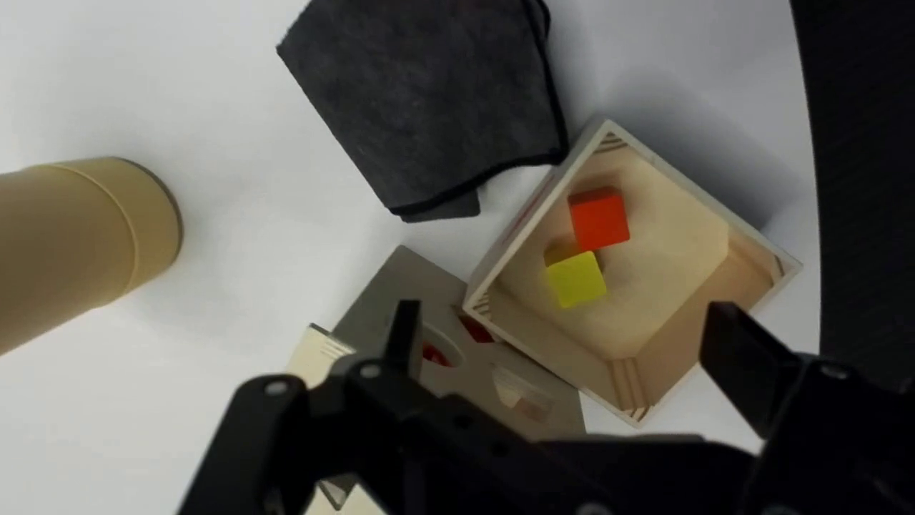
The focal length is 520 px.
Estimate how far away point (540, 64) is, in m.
0.288
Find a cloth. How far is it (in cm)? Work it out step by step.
Position in the image: (420, 72)
Edge pixels: (317, 110), (560, 110)
Apparent size = 560 - 317 = 243 px
Actual size ≈ 14.1 cm
Depth = focal length · actual size / apparent size = 520 · 14.1 / 243 = 30.2 cm
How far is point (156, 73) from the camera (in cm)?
34.3
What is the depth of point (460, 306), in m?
0.328
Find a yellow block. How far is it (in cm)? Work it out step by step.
Position in the image: (573, 274)
Edge pixels: (552, 288), (599, 271)
Apparent size = √((599 - 552)² + (288 - 271)²) = 50 px
Actual size ≈ 3.1 cm
Depth = focal length · actual size / apparent size = 520 · 3.1 / 50 = 32.2 cm
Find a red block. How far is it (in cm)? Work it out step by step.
Position in the image: (595, 206)
Edge pixels: (572, 224), (625, 213)
Apparent size = √((625 - 572)² + (224 - 213)²) = 54 px
Actual size ≈ 3.0 cm
Depth = focal length · actual size / apparent size = 520 · 3.0 / 54 = 28.9 cm
